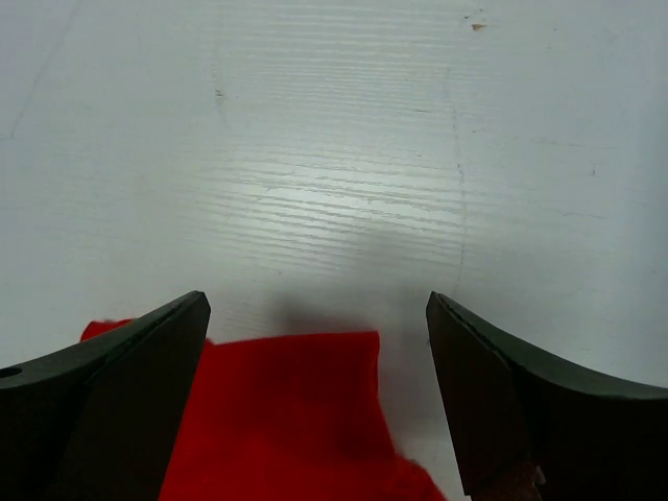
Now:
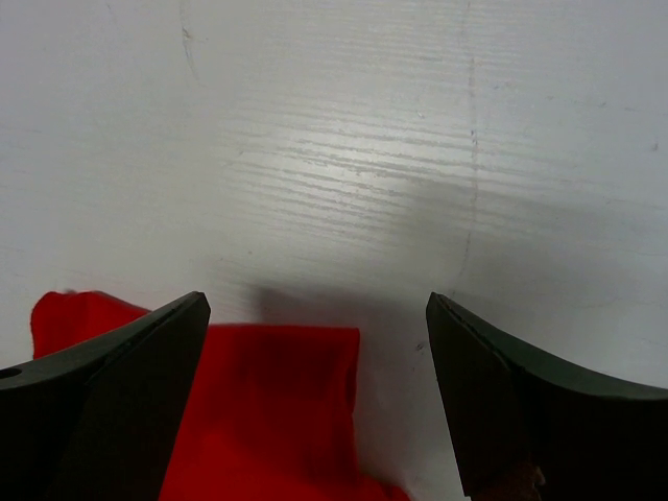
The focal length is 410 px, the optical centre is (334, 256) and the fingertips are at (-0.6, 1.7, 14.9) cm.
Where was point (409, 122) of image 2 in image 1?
[408, 160]
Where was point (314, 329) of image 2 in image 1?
[338, 335]
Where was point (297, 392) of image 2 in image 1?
[327, 392]
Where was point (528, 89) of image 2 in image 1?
[499, 132]
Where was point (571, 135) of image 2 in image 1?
[535, 166]
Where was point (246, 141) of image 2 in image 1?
[273, 179]
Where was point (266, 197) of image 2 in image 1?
[293, 225]
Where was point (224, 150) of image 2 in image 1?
[254, 188]
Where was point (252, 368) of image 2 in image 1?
[284, 375]
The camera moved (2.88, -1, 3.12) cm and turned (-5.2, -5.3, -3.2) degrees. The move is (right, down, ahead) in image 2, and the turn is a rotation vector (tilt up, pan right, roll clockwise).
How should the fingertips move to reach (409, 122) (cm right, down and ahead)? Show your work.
Match in image 1: (408, 160)
Lens distortion: small
Corrected for the turn = (408, 160) rotated by (5.2, 5.3, 3.2) degrees = (457, 123)
Parallax in x = 457 - 409 = 48 px
Pixels from centre = 457 - 334 = 123 px
Depth = (focal length · move right - pixels from centre · move ahead) / parallax = (410 · 2.88 - 123 · 3.12) / 48 = (1180.8 - 383.76) / 48 = 797.04 / 48 = 16.6 cm
Right of the camera = (x - centre x) · depth / focal length = (409 - 334) · 16.6 / 410 = 3.0 cm
Down from the camera = (y - centre y) · depth / focal length = (122 - 256) · 16.6 / 410 = -5.4 cm
From the fingertips = (right, down, depth) - fingertips = (3.0, -5.4, 16.6) - (-0.6, 1.7, 14.9) = (3.6, -7.1, 1.7) cm
If I closed now, would that point be between the fingertips? no
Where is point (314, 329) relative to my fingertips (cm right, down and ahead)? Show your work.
Match in image 1: (338, 335)
Lens distortion: small
Corrected for the turn = (338, 335) rotated by (5.2, 5.3, 3.2) degrees = (372, 298)
Parallax in x = 372 - 314 = 58 px
Pixels from centre = 372 - 334 = 38 px
Depth = (focal length · move right - pixels from centre · move ahead) / parallax = (410 · 2.88 - 38 · 3.12) / 58 = (1180.8 - 118.56) / 58 = 1062.24 / 58 = 18.3 cm
Right of the camera = (x - centre x) · depth / focal length = (314 - 334) · 18.3 / 410 = -0.9 cm
Down from the camera = (y - centre y) · depth / focal length = (329 - 256) · 18.3 / 410 = 3.3 cm
From the fingertips = (right, down, depth) - fingertips = (-0.9, 3.3, 18.3) - (-0.6, 1.7, 14.9) = (-0.3, 1.6, 3.4) cm
If I closed now, would that point be between the fingertips? no
